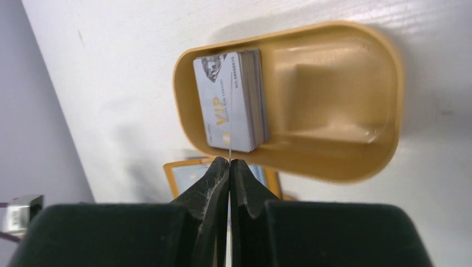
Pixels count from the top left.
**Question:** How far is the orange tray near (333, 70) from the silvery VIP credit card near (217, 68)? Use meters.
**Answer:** 0.093 m

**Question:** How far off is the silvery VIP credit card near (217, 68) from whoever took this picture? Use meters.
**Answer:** 0.205 m

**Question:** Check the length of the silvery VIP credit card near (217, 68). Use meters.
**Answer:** 0.084 m

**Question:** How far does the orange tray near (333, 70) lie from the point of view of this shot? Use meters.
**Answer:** 0.178 m

